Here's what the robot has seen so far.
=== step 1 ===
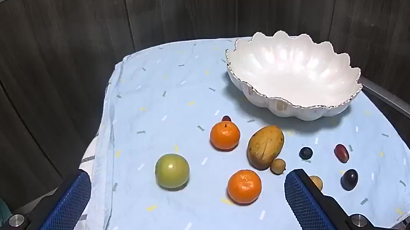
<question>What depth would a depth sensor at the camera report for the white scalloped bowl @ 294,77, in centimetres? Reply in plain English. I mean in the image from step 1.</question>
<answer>Somewhere near 48.8 centimeters.</answer>
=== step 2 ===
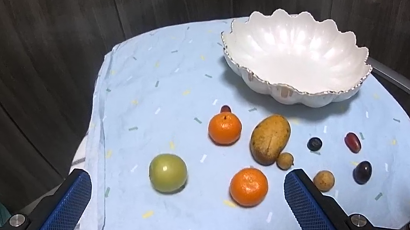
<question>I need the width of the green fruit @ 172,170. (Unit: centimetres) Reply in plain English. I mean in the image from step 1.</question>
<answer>Close to 4.5 centimeters.</answer>
